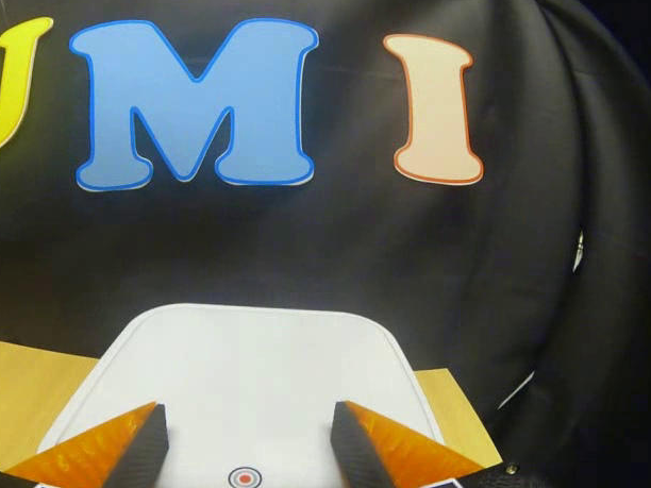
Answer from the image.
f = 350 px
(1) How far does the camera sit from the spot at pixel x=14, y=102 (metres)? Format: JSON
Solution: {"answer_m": 0.310}
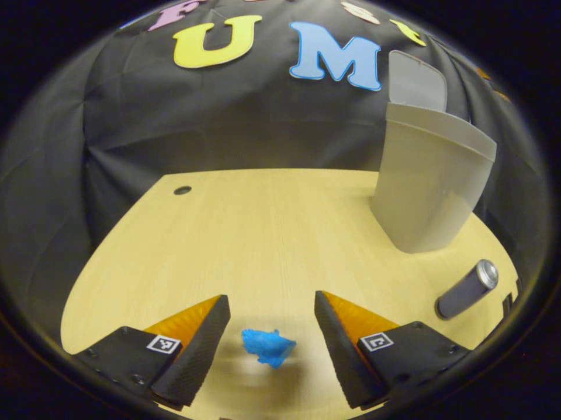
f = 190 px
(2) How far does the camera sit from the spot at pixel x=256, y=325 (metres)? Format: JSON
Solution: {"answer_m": 0.189}
